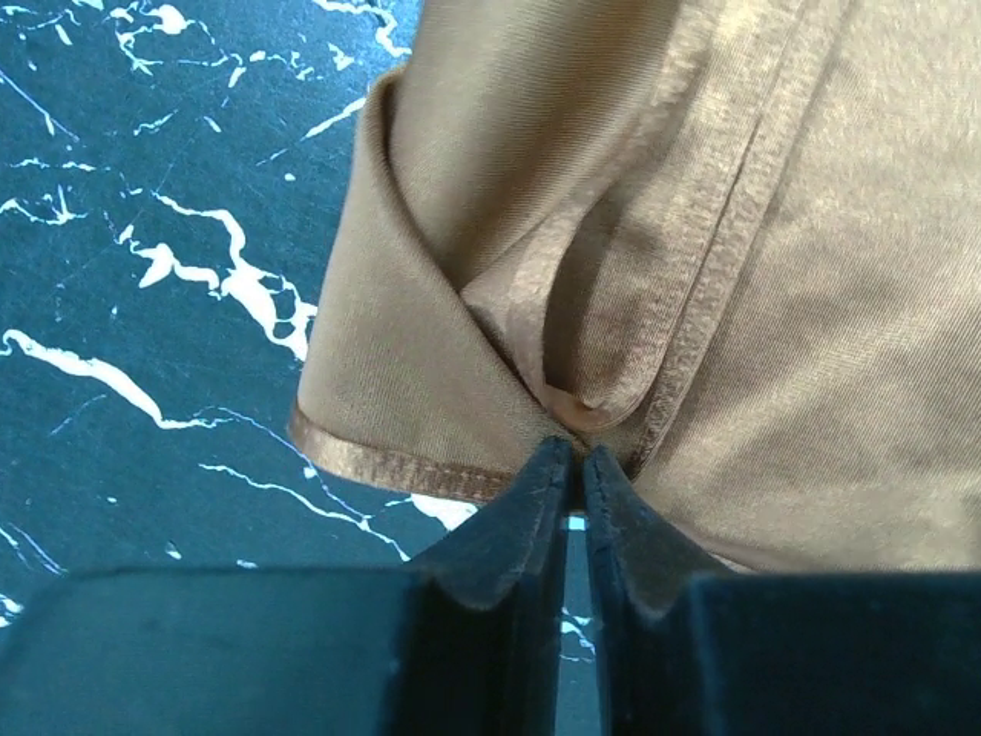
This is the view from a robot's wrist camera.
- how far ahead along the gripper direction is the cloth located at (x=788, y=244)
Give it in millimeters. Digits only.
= 24
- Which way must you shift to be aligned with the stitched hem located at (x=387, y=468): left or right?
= left
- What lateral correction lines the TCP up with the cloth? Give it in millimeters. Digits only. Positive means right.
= 44
